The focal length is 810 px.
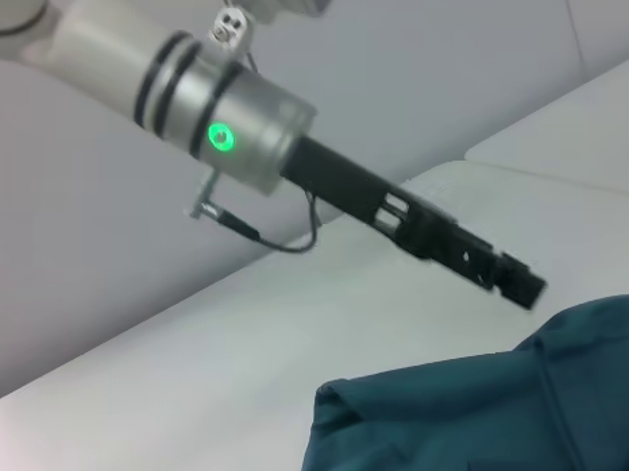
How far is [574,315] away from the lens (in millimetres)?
516

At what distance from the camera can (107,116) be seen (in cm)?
80.7

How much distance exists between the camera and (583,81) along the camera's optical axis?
1011 mm

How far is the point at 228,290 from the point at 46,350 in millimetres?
198

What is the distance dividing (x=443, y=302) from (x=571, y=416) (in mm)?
194

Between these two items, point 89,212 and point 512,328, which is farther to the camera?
point 89,212

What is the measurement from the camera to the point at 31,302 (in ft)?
2.73

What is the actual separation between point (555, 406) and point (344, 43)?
0.52 m

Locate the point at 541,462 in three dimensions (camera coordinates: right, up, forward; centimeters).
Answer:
(12.0, -12.0, 43.1)

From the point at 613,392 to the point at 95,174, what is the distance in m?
0.55

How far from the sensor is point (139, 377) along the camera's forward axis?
0.73m

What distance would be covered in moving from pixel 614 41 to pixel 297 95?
0.42 meters

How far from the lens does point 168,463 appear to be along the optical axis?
584mm

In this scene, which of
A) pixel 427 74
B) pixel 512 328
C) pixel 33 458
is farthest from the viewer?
pixel 427 74

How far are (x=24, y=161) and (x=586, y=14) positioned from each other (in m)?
0.66

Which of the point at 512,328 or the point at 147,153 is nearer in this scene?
the point at 512,328

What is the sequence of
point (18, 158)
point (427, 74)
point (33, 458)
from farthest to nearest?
point (427, 74), point (18, 158), point (33, 458)

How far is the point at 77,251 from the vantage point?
2.734 ft

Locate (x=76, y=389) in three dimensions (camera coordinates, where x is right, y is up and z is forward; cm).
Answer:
(-21.9, -14.2, 75.9)

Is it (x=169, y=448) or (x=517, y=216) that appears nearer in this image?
(x=169, y=448)

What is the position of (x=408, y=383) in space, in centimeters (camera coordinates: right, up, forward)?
(6.0, -9.6, 52.4)

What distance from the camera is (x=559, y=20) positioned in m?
0.97

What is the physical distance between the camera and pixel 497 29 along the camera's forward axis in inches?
37.18
